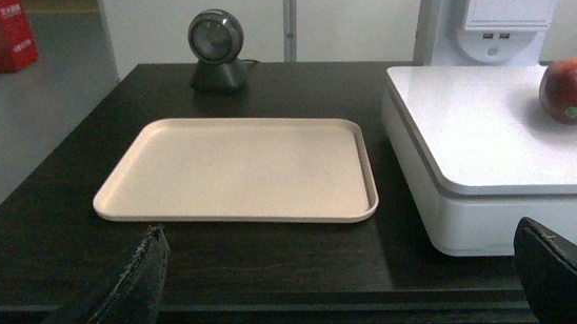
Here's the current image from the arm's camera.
What distance is the beige tray from the camera at in centimetres? A rough figure will do. Leave out the unit. -> 52
Does the end effector need a leftward or rightward shift to align with the beige tray? -> left
